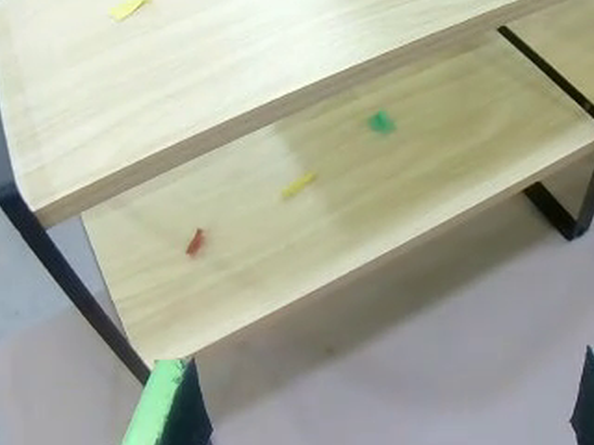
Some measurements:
[INFO] estimated 3D distance, the point at (195, 408) to the point at (268, 338) (centimetres): 48.0
[INFO] camera-to-point at (268, 338) distance (centimetres): 61.3
[INFO] estimated depth of the point at (195, 30) (centimetres): 34.4
[INFO] depth to the point at (167, 71) (centimetres): 32.8
[INFO] farthest of the point at (195, 408) and the point at (95, 106): point at (95, 106)
